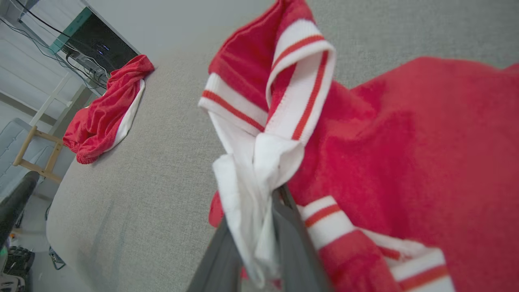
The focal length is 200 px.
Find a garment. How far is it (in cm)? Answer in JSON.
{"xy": [99, 126], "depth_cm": 31.8}
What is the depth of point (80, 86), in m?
1.86
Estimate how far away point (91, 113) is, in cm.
33.4
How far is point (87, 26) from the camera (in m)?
1.22
